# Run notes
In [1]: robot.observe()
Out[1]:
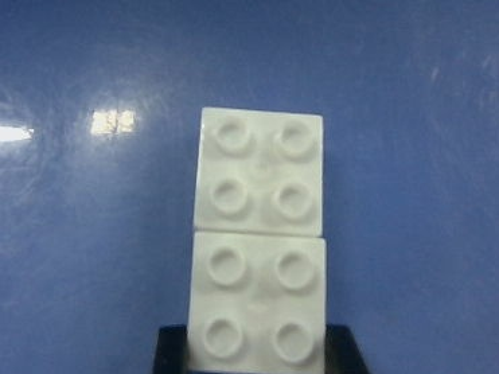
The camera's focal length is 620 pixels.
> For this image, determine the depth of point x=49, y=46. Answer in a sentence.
The depth of point x=49, y=46 is 183mm.
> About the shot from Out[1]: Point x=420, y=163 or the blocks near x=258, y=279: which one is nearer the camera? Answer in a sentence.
Looking at point x=420, y=163 and the blocks near x=258, y=279, what sits nearer the lens is the blocks near x=258, y=279.
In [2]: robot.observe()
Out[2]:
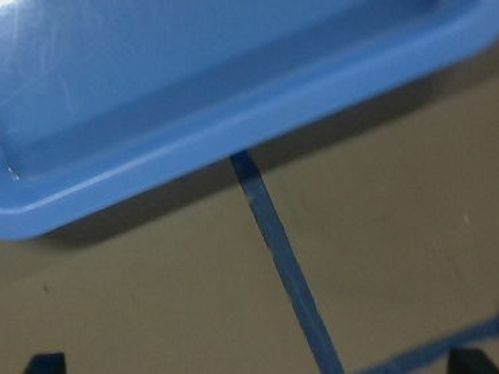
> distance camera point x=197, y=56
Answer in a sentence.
Looking through the camera, point x=197, y=56 is about 285mm away.
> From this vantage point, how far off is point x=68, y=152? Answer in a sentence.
The range from the camera to point x=68, y=152 is 289mm.
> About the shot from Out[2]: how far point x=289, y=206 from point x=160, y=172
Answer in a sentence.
Between point x=289, y=206 and point x=160, y=172, the distance is 65mm.
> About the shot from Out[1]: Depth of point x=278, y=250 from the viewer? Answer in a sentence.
The distance from the camera to point x=278, y=250 is 149mm.
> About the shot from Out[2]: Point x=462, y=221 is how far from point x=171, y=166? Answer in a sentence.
In the real scene, point x=171, y=166 and point x=462, y=221 are separated by 134mm, point to point.
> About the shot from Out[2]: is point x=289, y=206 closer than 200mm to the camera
no
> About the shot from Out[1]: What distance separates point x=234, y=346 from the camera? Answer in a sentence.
The camera's distance to point x=234, y=346 comes out to 141mm.
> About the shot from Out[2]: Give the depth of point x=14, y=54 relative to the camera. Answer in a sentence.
Point x=14, y=54 is at a depth of 287mm.
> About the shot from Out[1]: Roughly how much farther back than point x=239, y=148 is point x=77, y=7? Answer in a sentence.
The distance from the camera to point x=77, y=7 exceeds that to point x=239, y=148 by 32mm.
